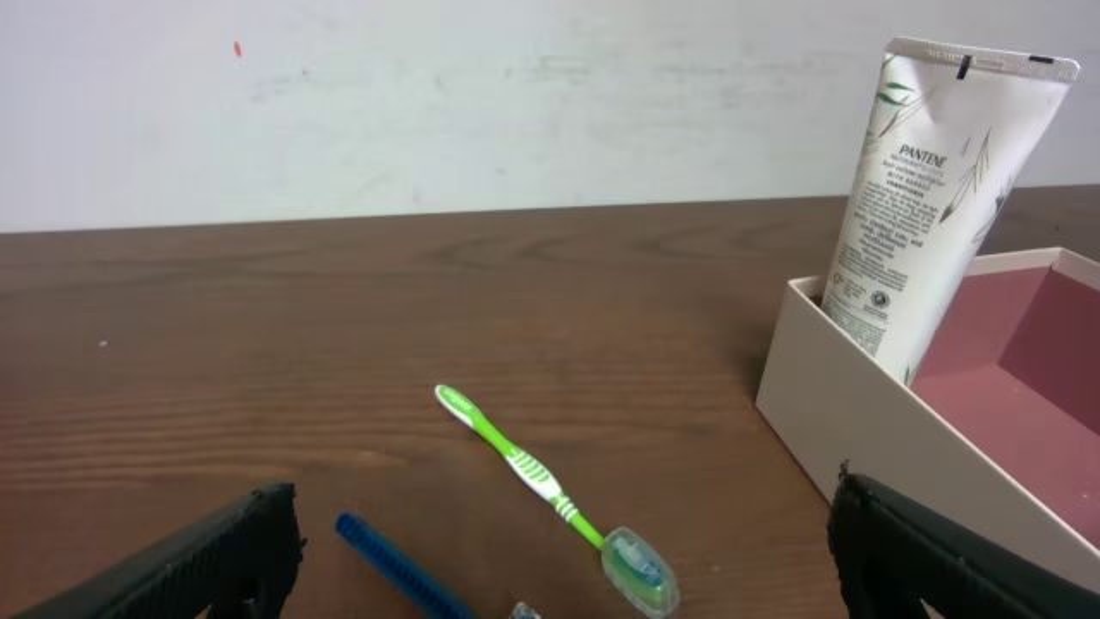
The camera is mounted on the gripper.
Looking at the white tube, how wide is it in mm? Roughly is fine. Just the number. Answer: 59
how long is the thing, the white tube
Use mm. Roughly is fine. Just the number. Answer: 122
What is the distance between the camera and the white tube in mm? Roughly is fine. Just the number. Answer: 207
